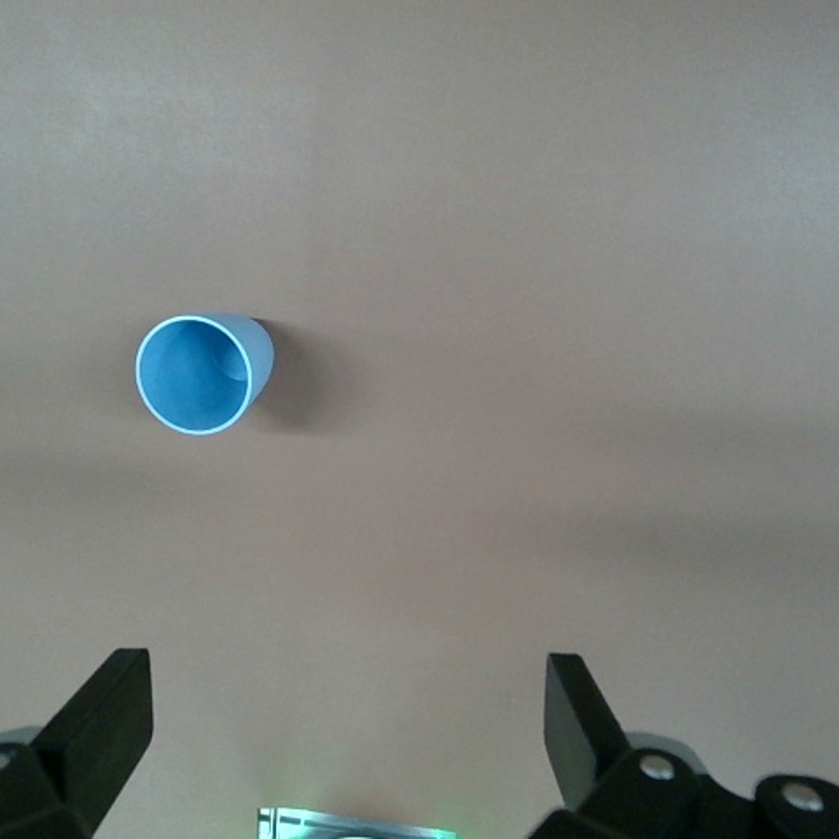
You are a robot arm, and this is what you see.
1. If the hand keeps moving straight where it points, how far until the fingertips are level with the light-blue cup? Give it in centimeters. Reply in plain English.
36.7 cm more.
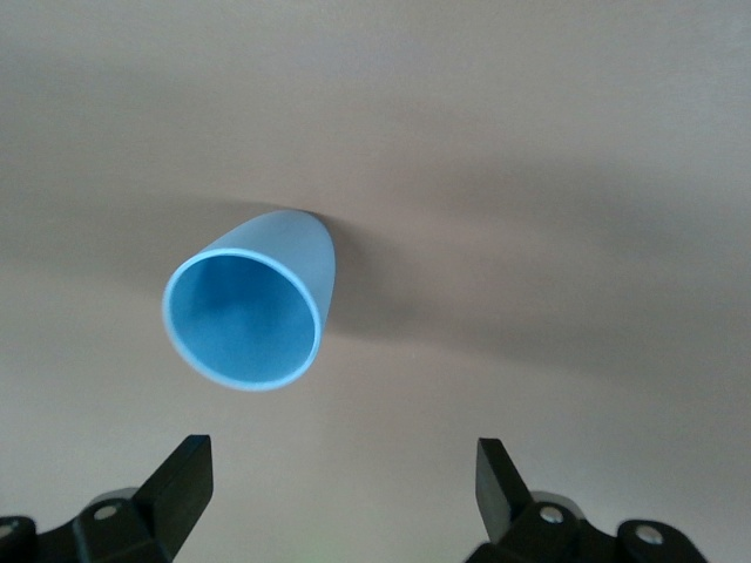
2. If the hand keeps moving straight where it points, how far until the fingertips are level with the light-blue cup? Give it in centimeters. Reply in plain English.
12.5 cm more.
